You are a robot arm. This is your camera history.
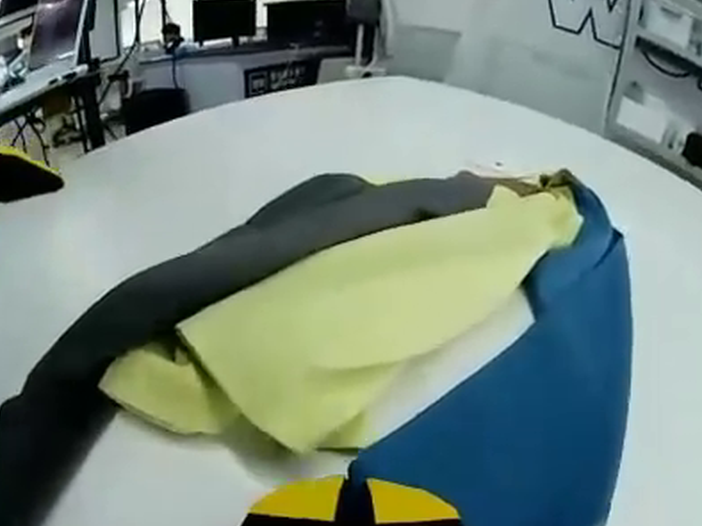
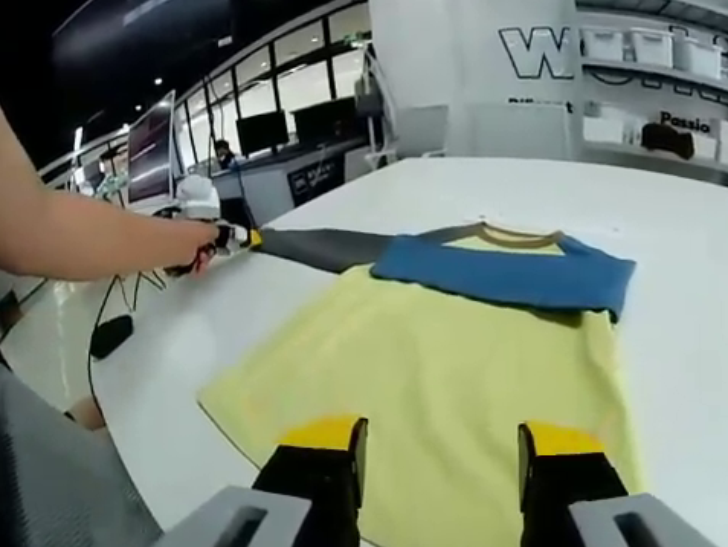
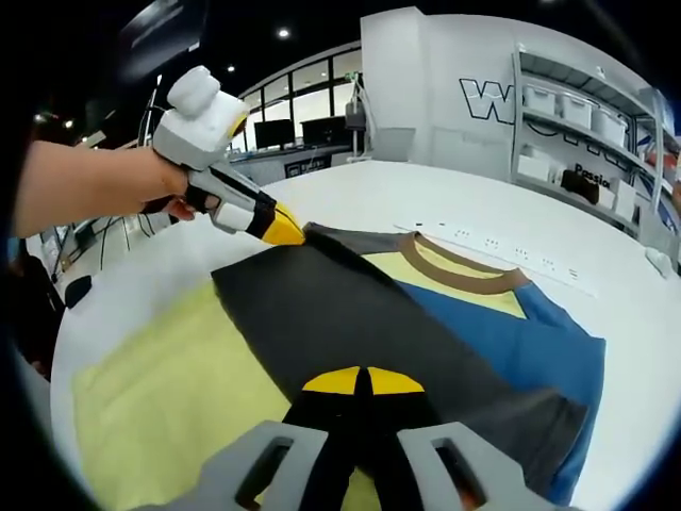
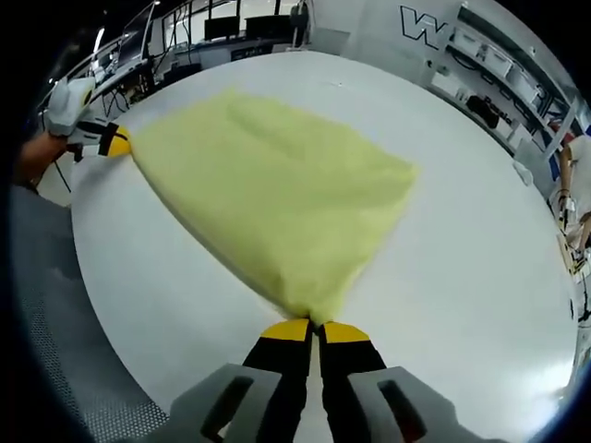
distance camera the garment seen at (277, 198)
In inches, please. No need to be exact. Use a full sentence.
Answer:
The distance between the lens and the garment seen at (277, 198) is 6 inches.
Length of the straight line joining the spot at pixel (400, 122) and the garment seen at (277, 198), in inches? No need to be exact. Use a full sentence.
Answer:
The estimated distance from the garment seen at (277, 198) to the spot at pixel (400, 122) is 12 inches.
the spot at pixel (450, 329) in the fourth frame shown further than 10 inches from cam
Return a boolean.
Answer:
False
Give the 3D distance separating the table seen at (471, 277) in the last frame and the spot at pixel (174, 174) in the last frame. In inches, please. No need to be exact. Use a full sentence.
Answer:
The distance from the table seen at (471, 277) in the last frame to the spot at pixel (174, 174) in the last frame is 13 inches.
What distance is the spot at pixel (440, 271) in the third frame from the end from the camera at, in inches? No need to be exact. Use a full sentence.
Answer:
The camera is separated from the spot at pixel (440, 271) in the third frame from the end by 15 inches.
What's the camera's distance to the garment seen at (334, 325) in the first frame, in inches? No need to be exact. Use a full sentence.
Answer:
The z-distance from the camera to the garment seen at (334, 325) in the first frame is 6 inches.
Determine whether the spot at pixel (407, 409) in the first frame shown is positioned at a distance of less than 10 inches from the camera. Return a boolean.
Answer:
True
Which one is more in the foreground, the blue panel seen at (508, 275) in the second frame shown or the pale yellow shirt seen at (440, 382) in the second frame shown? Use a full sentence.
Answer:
Depth-wise, of the blue panel seen at (508, 275) in the second frame shown and the pale yellow shirt seen at (440, 382) in the second frame shown, the nearer is the pale yellow shirt.
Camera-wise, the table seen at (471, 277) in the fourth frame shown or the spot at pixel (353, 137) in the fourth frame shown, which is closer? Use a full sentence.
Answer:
The table seen at (471, 277) in the fourth frame shown and the spot at pixel (353, 137) in the fourth frame shown differ in depth, and the closer of them is the table seen at (471, 277) in the fourth frame shown.
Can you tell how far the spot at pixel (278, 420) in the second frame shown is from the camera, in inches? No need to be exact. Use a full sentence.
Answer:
From the lens, the spot at pixel (278, 420) in the second frame shown is about 9 inches away.
